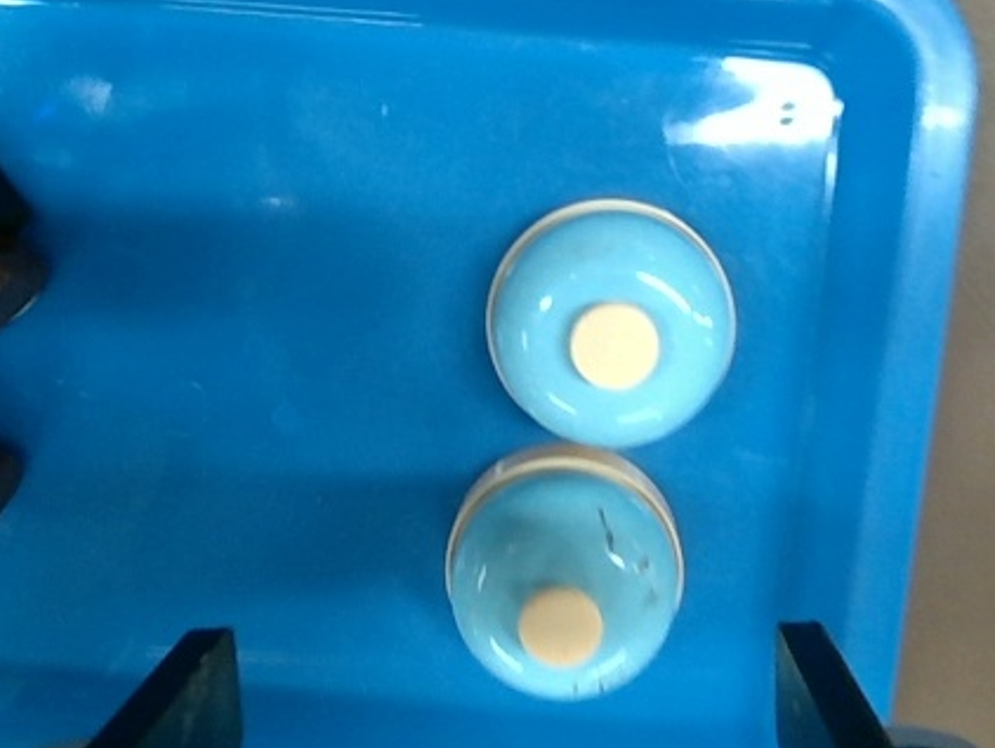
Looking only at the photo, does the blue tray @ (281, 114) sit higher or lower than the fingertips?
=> higher
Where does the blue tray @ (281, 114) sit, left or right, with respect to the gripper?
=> left
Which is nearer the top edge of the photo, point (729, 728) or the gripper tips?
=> the gripper tips
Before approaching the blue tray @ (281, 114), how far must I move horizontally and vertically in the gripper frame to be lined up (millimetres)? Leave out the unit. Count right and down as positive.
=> -64, -101
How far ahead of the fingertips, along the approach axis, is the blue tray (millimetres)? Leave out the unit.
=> 90
